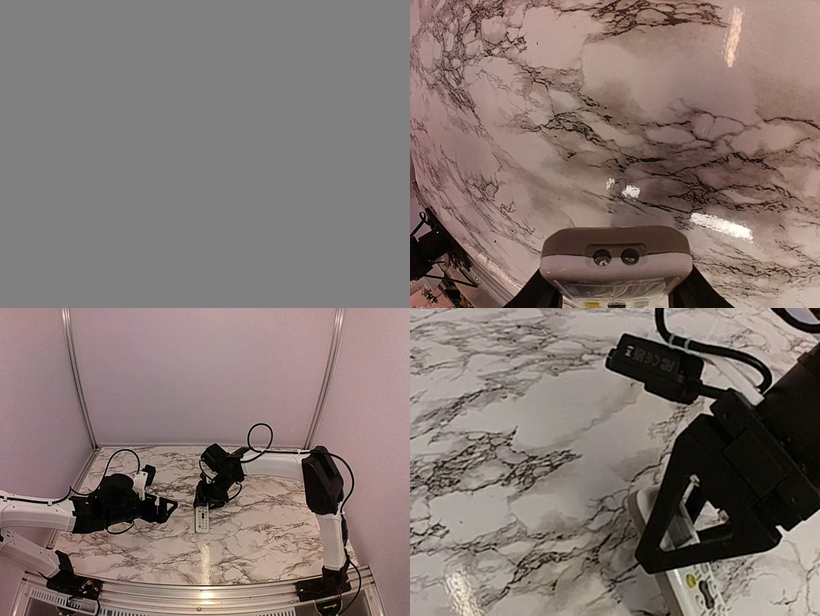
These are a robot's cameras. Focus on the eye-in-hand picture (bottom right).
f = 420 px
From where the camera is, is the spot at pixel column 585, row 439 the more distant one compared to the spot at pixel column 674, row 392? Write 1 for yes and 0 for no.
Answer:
1
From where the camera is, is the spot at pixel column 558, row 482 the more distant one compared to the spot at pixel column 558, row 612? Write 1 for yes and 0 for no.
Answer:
1
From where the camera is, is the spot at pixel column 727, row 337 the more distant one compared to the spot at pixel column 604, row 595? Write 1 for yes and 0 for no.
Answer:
1
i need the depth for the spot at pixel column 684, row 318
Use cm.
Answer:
54.9 centimeters
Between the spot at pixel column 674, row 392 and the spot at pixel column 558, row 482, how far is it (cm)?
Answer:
12.5 centimeters
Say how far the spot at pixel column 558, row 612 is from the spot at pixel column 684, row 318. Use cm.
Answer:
44.1 centimeters
